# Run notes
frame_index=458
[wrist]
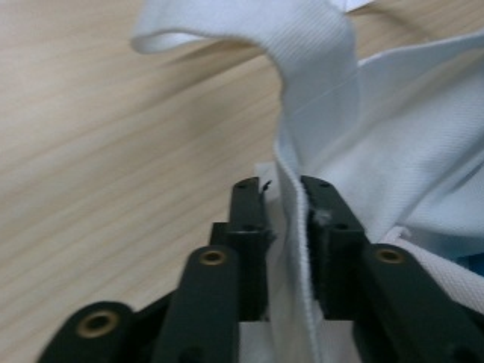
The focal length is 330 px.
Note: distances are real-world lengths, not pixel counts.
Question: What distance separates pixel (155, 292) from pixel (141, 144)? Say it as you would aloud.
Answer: Seven centimetres

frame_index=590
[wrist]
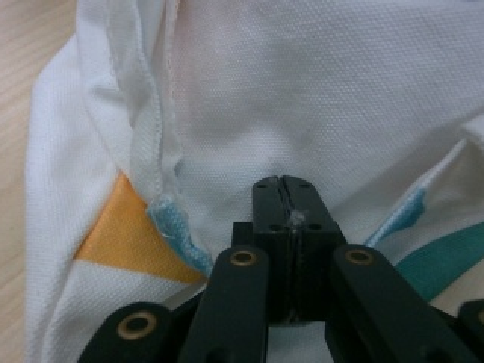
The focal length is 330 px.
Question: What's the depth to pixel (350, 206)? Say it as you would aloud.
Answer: Ten centimetres

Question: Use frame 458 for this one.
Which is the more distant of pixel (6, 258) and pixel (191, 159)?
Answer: Pixel (191, 159)

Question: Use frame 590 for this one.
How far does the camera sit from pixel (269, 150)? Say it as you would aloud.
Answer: Ten centimetres

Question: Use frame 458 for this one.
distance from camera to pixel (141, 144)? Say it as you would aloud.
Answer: Sixteen centimetres

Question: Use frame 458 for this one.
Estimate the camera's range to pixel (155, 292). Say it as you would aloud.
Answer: Twelve centimetres

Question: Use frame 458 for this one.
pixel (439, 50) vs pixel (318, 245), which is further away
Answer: Pixel (439, 50)

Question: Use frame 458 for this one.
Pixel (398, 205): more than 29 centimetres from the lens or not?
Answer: No

